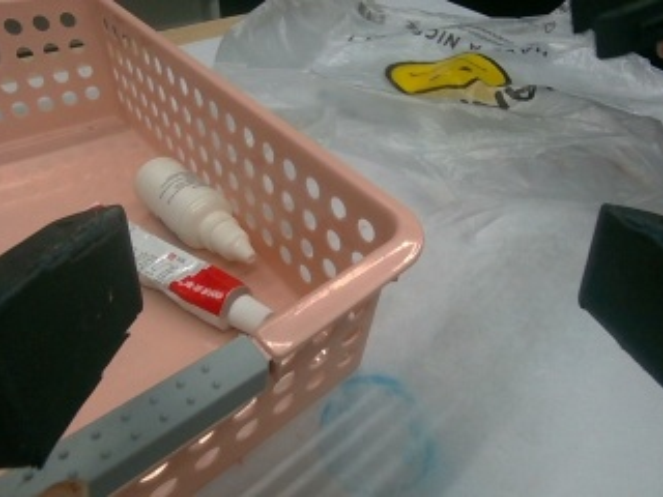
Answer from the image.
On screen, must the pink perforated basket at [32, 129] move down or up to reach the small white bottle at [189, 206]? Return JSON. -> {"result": "down"}
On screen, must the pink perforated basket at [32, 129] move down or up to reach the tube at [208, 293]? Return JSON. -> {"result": "down"}
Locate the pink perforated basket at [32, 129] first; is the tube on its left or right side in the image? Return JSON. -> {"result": "right"}
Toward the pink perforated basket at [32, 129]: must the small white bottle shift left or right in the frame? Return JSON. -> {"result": "left"}
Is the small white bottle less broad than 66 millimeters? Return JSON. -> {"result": true}
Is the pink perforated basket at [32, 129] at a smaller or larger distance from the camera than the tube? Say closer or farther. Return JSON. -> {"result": "farther"}
